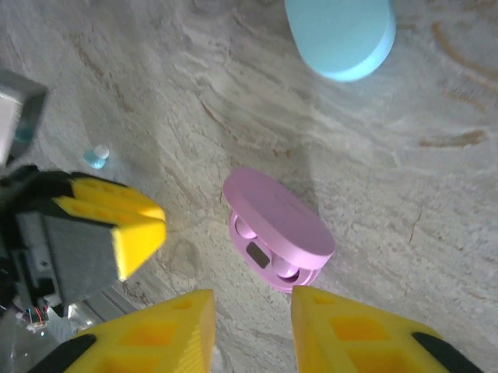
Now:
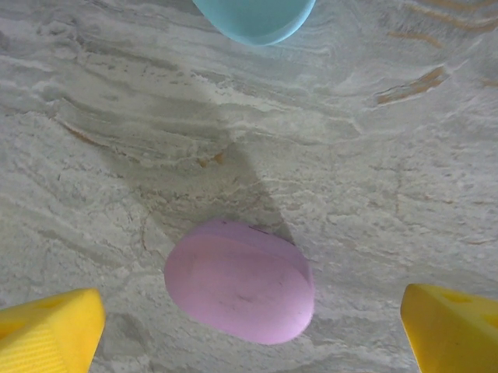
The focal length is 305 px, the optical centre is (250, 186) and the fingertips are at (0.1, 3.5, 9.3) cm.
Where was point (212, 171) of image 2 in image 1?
[281, 161]
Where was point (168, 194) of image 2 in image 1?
[247, 168]
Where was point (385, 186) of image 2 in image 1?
[406, 215]
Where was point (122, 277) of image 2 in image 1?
[200, 217]
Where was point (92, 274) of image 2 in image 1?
[184, 208]
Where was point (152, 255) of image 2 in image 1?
[223, 208]
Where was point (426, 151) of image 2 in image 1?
[450, 197]
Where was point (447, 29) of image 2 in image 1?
[496, 99]
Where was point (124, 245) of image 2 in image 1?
[209, 195]
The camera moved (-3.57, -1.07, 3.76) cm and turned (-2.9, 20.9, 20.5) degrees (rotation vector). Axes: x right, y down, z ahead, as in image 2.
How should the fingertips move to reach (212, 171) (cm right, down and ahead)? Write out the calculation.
Match in image 1: (281, 161)
Lens distortion: small
Without the rotation = (281, 161) rotated by (2.9, -20.9, -20.5) degrees = (156, 155)
Shift in x = 156 - 212 = -56 px
Pixels from centre = 156 - 250 = -94 px
Depth = (focal length * move right - pixels from centre * move ahead) / shift = (305 * (-3.57) - (-94) * 3.76) / (-56) = (-1088.85 - (-353.44)) / (-56) = -735.41 / (-56) = 13.1 cm
Right of the camera = (x - centre x) * depth / focal length = (212 - 250) * 13.1 / 305 = -1.6 cm
Down from the camera = (y - centre y) * depth / focal length = (171 - 186) * 13.1 / 305 = -0.6 cm
From the fingertips = (right, down, depth) - fingertips = (-1.6, -0.6, 13.1) - (0.1, 3.5, 9.3) = (-1.7, -4.1, 3.8) cm
Would closing now pinch that exact spot? no
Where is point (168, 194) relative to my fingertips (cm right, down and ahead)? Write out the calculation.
Match in image 1: (247, 168)
Lens distortion: small
Without the rotation = (247, 168) rotated by (2.9, -20.9, -20.5) degrees = (123, 174)
Shift in x = 123 - 168 = -45 px
Pixels from centre = 123 - 250 = -127 px
Depth = (focal length * move right - pixels from centre * move ahead) / shift = (305 * (-3.57) - (-127) * 3.76) / (-45) = (-1088.85 - (-477.52)) / (-45) = -611.33 / (-45) = 13.6 cm
Right of the camera = (x - centre x) * depth / focal length = (168 - 250) * 13.6 / 305 = -3.7 cm
Down from the camera = (y - centre y) * depth / focal length = (194 - 186) * 13.6 / 305 = 0.4 cm
From the fingertips = (right, down, depth) - fingertips = (-3.7, 0.4, 13.6) - (0.1, 3.5, 9.3) = (-3.8, -3.1, 4.3) cm
Would closing now pinch that exact spot? no
